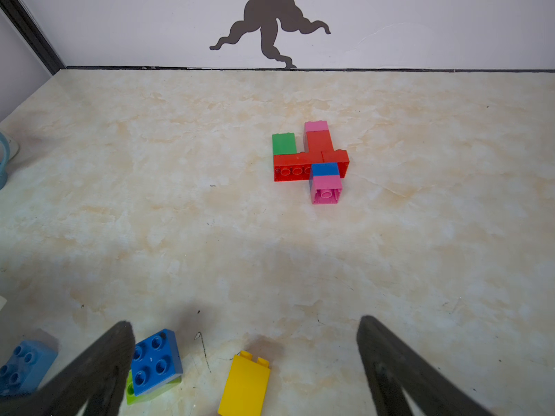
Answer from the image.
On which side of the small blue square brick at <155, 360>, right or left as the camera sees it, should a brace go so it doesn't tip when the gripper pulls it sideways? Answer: right
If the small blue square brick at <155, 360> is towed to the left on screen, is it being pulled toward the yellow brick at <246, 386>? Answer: no
